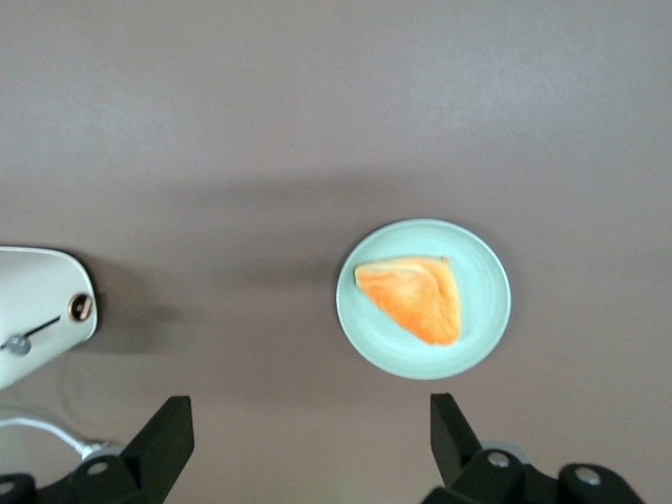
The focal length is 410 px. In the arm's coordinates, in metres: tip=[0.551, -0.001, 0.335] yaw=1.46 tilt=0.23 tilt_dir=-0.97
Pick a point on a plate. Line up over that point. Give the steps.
Plate: at (483, 305)
Where the gripper would land: (384, 218)
Offset right in the image ≈ 0.119 m
Offset up in the image ≈ -0.101 m
Image right, in the arm's axes = (cos(yaw), sin(yaw)) = (cos(1.46), sin(1.46)) = (0.111, 0.994)
Image up, in the arm's axes = (-sin(yaw), cos(yaw)) = (-0.994, 0.111)
Move = offset right * image right + offset up * image up = 0.119 * (0.111, 0.994) + (-0.101) * (-0.994, 0.111) = (0.114, 0.107) m
Goal = tip + move = (0.551, -0.001) + (0.114, 0.107) = (0.665, 0.106) m
Distance to move = sqrt(0.114^2 + 0.107^2) = 0.156 m
Lined up already (within 0.02 m)? 0.156 >= 0.02, so no
